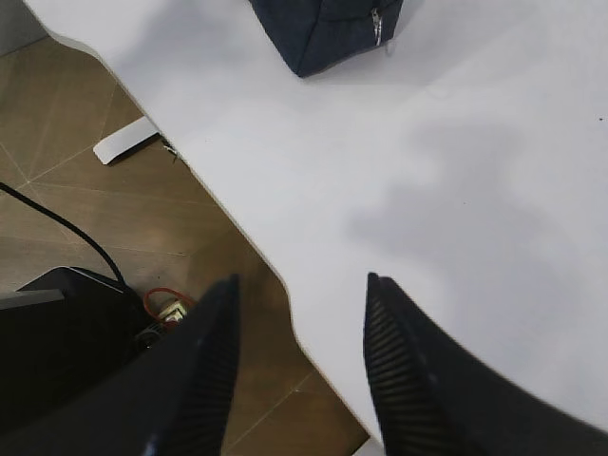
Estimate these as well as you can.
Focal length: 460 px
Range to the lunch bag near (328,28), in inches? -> 17.3 in from the camera.
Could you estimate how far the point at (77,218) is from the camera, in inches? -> 49.9 in, roughly.
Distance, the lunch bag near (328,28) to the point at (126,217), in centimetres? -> roughly 100.8 cm
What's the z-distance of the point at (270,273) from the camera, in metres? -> Estimated at 1.275 m.
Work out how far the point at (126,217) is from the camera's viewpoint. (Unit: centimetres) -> Close to 128.6 cm.
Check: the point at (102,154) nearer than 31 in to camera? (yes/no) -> no
